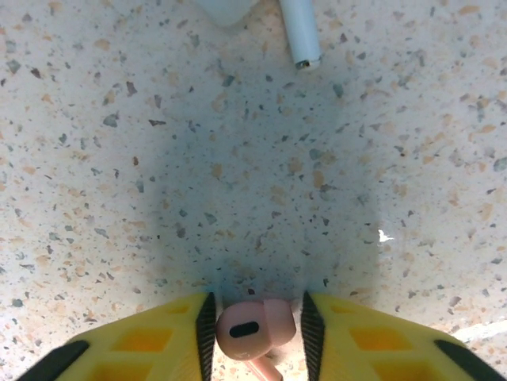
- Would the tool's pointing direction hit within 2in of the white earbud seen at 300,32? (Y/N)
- N
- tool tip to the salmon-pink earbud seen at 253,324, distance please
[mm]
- Around 11mm
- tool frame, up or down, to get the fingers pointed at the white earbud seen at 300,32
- Up
